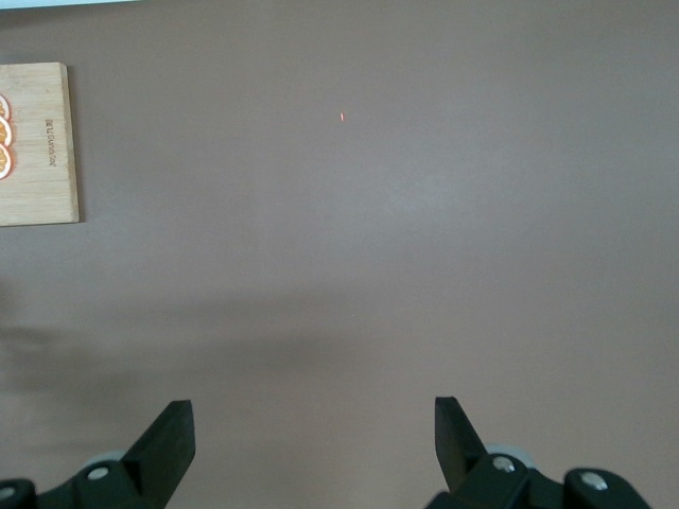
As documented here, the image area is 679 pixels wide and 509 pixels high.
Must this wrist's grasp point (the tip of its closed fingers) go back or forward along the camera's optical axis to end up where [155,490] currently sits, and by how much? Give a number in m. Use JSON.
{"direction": "back", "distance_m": 0.043}

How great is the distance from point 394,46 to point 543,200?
320 mm

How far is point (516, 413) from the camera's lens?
0.635 meters

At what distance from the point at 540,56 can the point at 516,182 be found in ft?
0.612

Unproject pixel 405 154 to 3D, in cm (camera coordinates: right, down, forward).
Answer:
(9.5, -15.2, 61.3)

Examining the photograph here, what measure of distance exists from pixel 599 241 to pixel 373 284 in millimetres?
346

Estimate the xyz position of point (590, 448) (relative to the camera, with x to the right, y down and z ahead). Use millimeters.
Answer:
(388, 300, 636)

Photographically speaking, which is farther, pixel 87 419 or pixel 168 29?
pixel 87 419

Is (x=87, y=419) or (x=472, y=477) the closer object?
(x=472, y=477)

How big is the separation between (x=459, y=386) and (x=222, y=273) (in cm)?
40.8

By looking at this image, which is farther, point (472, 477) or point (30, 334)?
point (30, 334)

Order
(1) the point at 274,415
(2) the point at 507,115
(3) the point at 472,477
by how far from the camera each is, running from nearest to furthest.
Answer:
1. (3) the point at 472,477
2. (2) the point at 507,115
3. (1) the point at 274,415

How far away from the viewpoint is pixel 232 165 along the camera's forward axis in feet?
2.040

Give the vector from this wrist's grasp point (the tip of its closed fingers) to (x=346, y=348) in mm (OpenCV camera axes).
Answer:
(17, 83, 472)

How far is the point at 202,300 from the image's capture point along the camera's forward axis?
638 millimetres

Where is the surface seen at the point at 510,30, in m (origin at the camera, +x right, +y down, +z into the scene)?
(0.247, -0.331, 0.595)

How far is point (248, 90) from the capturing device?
61.3cm

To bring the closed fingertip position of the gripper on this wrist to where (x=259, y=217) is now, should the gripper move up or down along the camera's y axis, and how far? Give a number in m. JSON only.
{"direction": "up", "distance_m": 0.118}

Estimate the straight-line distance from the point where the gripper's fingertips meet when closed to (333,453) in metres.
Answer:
0.547

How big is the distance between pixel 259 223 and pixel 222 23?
30.2 centimetres

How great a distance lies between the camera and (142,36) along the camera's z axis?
61.2cm

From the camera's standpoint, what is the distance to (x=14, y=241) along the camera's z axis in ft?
2.099

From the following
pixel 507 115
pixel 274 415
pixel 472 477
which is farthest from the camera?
pixel 274 415

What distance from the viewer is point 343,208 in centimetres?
62.1

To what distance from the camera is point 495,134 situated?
607mm

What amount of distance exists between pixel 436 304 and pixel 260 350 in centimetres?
28.1

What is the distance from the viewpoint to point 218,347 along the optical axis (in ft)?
2.107
